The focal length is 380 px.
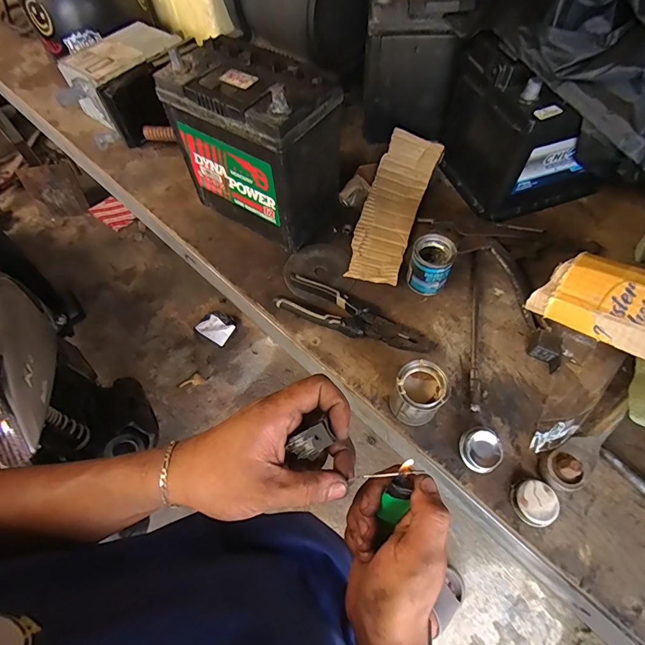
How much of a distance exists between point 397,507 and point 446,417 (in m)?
0.185

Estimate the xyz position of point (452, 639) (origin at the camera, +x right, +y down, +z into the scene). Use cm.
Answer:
(38.3, 93.6, 110.3)

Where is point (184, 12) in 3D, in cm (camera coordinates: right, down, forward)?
(-27.5, -61.6, 75.2)

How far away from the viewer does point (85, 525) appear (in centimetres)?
28.3

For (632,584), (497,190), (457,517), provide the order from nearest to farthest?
1. (632,584)
2. (497,190)
3. (457,517)

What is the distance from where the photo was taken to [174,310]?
5.511ft

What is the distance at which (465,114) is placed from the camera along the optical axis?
0.602 m

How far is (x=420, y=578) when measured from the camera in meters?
0.230

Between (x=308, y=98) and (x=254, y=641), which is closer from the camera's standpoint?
(x=254, y=641)

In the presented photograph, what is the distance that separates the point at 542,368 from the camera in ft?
1.518

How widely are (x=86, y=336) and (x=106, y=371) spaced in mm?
219

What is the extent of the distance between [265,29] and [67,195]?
1810 mm

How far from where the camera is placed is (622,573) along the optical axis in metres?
0.357

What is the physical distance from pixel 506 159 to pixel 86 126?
76.4cm

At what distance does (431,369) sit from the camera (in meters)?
0.401

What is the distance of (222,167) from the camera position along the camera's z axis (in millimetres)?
507

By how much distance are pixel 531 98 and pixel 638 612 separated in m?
0.552

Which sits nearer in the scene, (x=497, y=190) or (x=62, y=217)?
(x=497, y=190)

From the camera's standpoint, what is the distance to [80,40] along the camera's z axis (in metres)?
0.734

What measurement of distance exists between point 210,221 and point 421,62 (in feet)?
1.340

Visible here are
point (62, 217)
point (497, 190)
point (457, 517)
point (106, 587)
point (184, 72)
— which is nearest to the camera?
point (106, 587)

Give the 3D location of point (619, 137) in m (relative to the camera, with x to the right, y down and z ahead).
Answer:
(0.334, -0.208, 0.422)
